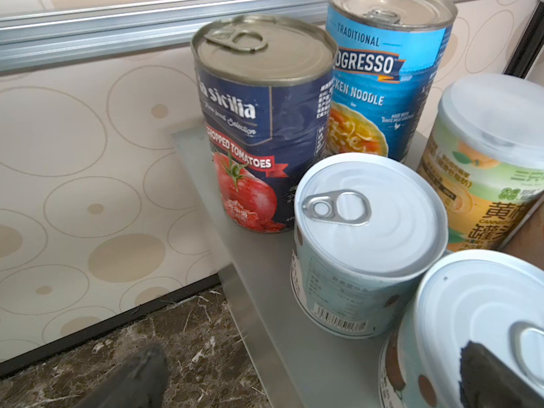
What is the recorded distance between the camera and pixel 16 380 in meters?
0.51

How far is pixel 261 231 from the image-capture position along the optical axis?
0.21 meters

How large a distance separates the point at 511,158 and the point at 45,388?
637 millimetres

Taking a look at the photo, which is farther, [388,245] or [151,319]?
[151,319]

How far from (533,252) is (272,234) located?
0.15 meters

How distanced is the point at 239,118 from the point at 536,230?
16.5 cm

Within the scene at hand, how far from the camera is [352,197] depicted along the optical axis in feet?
0.48

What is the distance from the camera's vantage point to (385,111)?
20.0 centimetres

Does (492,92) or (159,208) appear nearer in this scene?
(492,92)

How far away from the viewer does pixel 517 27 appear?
478 mm

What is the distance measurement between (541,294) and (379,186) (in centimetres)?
8.0

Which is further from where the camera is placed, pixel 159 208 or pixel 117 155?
pixel 159 208

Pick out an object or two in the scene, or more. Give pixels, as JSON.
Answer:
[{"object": "pale-blue can", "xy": [491, 340]}]

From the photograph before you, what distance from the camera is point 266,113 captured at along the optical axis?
14.2cm

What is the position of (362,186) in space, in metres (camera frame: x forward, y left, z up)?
(0.152, -0.048, 0.009)

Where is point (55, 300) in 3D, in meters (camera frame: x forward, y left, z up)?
(0.512, 0.322, -0.135)

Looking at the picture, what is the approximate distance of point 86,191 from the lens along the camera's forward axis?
41.1cm

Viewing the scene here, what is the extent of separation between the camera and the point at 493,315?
0.350 ft
